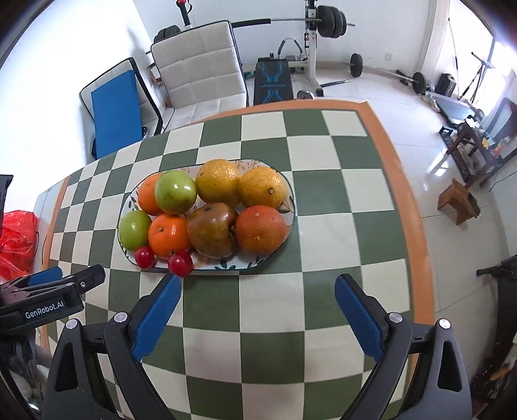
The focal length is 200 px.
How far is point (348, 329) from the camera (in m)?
0.20
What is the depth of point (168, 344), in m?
0.22
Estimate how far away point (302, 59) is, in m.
1.44
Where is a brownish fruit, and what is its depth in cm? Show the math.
Position in the image: (210, 225)
Opposite edges: (210, 257), (213, 202)
Span in pixels = √((213 - 210)² + (257 - 202)²) = 55 px
Real span ≈ 6.0 cm
Distance from the camera = focal length × real span / span in pixels = 200 × 6.0 / 55 = 21.8 cm
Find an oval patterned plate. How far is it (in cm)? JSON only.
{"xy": [241, 260], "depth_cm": 23.5}
